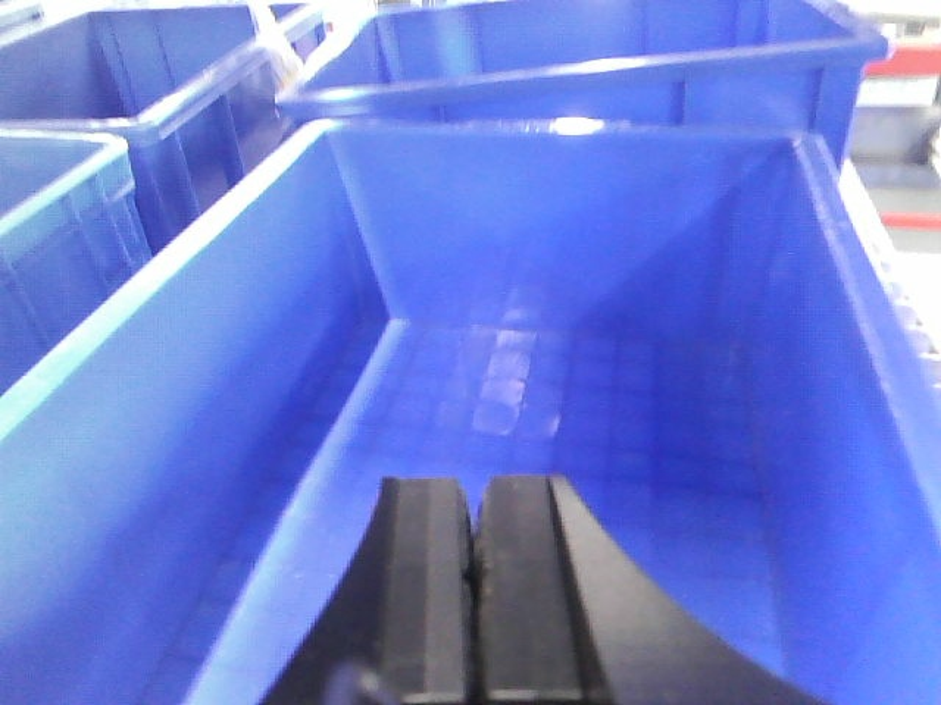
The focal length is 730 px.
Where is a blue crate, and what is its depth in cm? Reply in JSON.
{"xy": [485, 59], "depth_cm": 90.6}
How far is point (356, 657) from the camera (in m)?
0.076
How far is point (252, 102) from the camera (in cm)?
72.7
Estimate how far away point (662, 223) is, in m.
0.519
